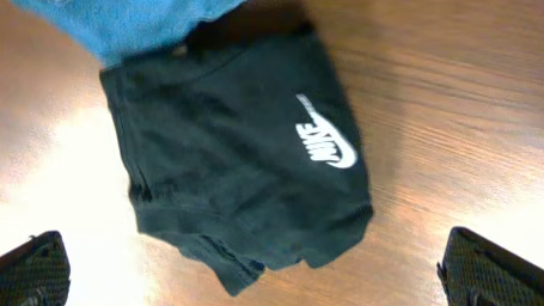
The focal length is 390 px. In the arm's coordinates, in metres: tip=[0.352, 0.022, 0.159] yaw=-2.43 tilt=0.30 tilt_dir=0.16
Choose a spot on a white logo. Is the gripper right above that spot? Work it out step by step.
White logo: pixel (328, 147)
Where the gripper would land: (318, 107)
Offset right in the image ~ 0.006 m
Offset up in the image ~ -0.024 m
Image right, in the arm's axes = (cos(yaw), sin(yaw)) = (cos(-2.43), sin(-2.43)) = (-0.757, -0.653)
Image up, in the arm's axes = (-sin(yaw), cos(yaw)) = (0.653, -0.757)
Move = offset right * image right + offset up * image up = 0.006 * (-0.757, -0.653) + (-0.024) * (0.653, -0.757) = (-0.020, 0.014) m
Goal = tip + move = (0.352, 0.022) + (-0.020, 0.014) = (0.332, 0.036) m
Distance to move = sqrt((-0.020)**2 + 0.014**2) = 0.024 m
Lined up (within 0.02 m)? 0.024 >= 0.02, so no
